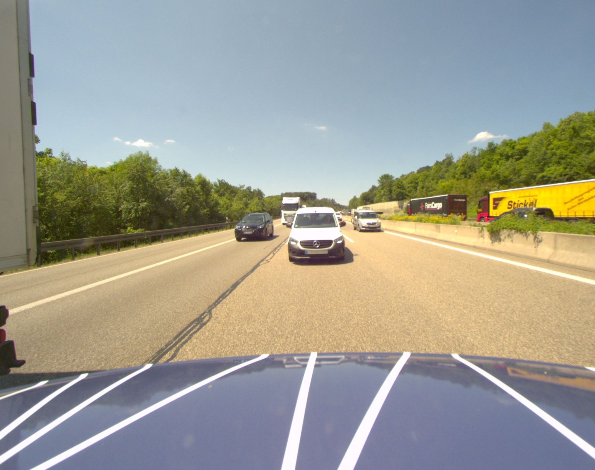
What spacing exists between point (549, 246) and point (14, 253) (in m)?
10.6

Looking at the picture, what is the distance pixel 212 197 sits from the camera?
45779mm

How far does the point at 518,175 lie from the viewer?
44.2 metres

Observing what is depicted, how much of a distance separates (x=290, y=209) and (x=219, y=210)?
1257 centimetres

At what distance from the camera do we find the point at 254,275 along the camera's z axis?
7.82 meters

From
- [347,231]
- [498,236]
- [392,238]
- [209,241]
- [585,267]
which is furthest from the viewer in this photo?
[347,231]

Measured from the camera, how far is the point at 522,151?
53633 mm

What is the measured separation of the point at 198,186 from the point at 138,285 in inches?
1447

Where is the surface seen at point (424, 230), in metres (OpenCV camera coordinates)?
(7.72, -0.30, 16.24)

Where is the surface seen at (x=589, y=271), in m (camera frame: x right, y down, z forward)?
(6.87, 0.85, 6.12)

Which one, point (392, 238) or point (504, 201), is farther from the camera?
point (504, 201)

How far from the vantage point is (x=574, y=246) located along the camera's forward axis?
21.7 ft

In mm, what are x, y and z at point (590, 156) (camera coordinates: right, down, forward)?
(35641, -9587, 30673)

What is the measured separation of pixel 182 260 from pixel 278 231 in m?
15.5

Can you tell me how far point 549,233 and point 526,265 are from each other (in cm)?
186

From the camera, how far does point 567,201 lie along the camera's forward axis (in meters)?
21.7

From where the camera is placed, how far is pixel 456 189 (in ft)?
215

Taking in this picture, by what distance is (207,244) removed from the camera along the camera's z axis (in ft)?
54.5

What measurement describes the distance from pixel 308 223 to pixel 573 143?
4692cm

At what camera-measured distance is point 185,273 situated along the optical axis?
8375mm

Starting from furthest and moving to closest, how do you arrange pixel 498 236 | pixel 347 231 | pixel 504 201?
pixel 504 201
pixel 347 231
pixel 498 236

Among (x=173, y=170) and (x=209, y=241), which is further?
(x=173, y=170)

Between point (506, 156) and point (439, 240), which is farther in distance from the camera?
point (506, 156)
